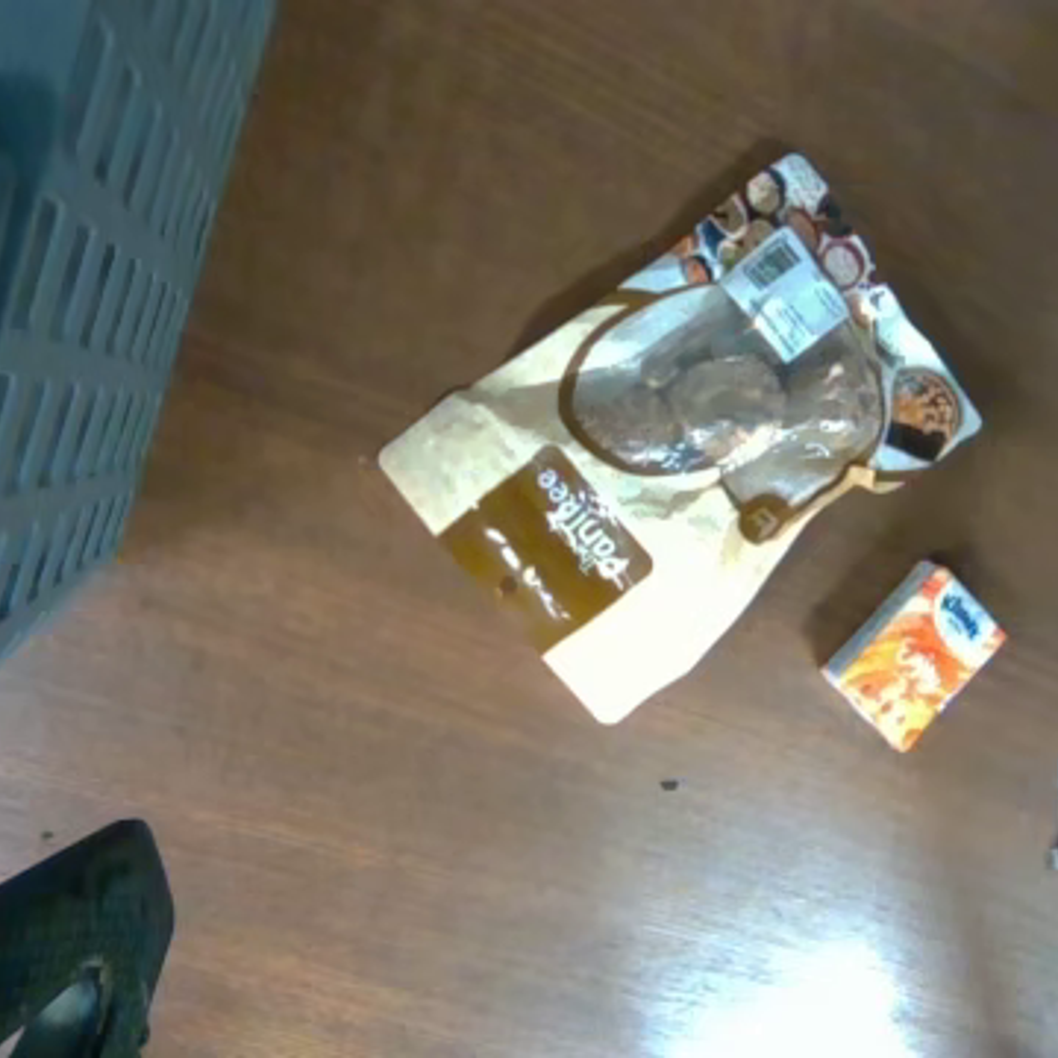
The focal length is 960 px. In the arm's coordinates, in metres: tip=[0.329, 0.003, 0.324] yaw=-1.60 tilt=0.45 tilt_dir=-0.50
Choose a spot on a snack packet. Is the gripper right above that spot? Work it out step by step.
Snack packet: at (618, 480)
Where the gripper would land: (482, 563)
Gap right in the picture ≈ 0.057 m
Gap up in the picture ≈ 0.036 m
Picture right, in the arm's axes = (cos(yaw), sin(yaw)) = (cos(-1.60), sin(-1.60)) = (-0.029, -1.000)
Picture up, in the arm's axes = (-sin(yaw), cos(yaw)) = (1.000, -0.029)
Move = gap right × picture right + gap up × picture up = 0.057 × (-0.029, -1.000) + 0.036 × (1.000, -0.029) = (0.034, -0.058) m
New position = tip + move = (0.329, 0.003) + (0.034, -0.058) = (0.363, -0.055) m
Distance to move = √(0.034² + (-0.058)²) = 0.067 m
Lined up (within 0.02 m)? 0.067 ≥ 0.02, so no
